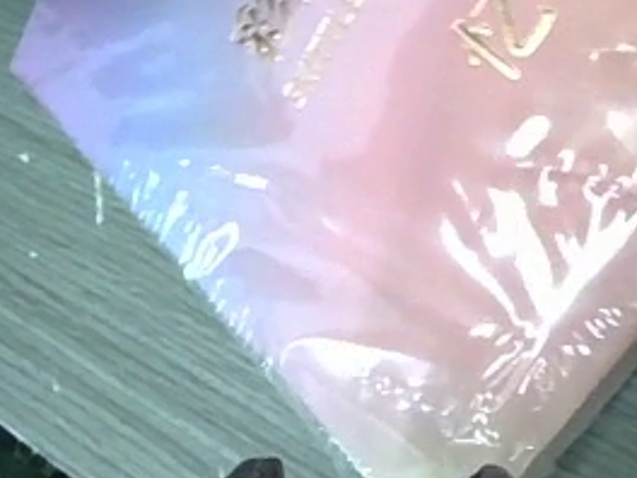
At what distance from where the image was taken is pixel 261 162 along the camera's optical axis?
0.646 feet

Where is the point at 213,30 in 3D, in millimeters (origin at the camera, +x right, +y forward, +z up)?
(-19, 204, 39)

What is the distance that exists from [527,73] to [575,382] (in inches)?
1.90

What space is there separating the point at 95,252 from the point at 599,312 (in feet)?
0.428

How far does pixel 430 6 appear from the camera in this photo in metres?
0.174

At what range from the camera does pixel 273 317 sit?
0.641 ft

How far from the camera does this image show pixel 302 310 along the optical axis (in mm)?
191

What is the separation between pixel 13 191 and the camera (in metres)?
0.264

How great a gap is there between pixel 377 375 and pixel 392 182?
33 mm

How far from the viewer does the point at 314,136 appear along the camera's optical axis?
0.189 m

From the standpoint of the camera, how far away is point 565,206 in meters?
0.159

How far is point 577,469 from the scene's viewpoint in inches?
6.74

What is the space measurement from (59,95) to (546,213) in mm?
118

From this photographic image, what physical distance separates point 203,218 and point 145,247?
34mm

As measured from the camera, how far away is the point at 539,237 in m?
0.162

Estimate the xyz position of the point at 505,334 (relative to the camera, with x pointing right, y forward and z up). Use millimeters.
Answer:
(30, 166, -15)

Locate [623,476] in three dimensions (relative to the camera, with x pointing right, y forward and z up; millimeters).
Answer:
(50, 166, -39)
